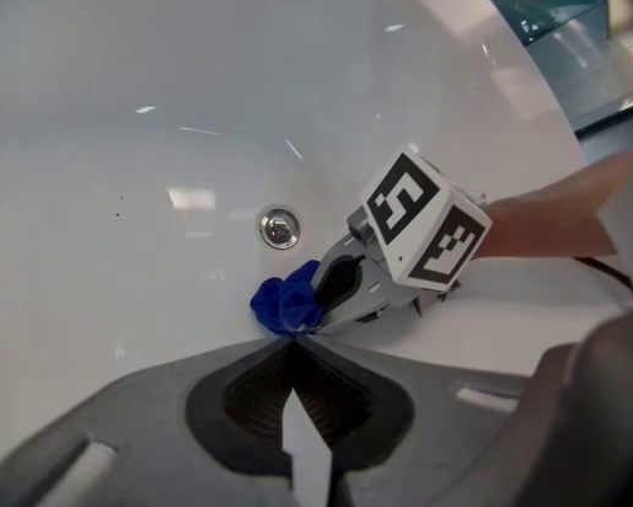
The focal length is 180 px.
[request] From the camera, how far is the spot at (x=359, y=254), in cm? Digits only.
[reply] 19.6
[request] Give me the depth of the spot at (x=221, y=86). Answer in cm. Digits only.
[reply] 18.5
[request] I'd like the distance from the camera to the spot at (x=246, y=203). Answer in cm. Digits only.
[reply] 24.0
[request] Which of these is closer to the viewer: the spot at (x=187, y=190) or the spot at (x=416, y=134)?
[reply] spot at (x=187, y=190)
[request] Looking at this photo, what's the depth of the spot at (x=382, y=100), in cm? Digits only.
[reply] 21.9
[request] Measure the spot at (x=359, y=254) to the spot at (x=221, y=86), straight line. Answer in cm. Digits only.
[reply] 29.2
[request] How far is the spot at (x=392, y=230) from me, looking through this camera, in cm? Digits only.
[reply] 13.2
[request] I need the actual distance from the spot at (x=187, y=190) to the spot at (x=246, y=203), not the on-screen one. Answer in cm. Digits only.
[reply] 8.1
